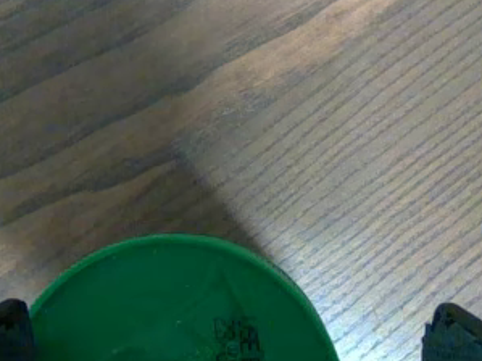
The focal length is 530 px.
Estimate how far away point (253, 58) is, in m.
0.19
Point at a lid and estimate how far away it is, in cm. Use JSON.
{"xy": [184, 345], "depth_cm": 9.9}
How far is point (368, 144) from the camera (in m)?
0.20
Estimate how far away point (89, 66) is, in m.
0.19
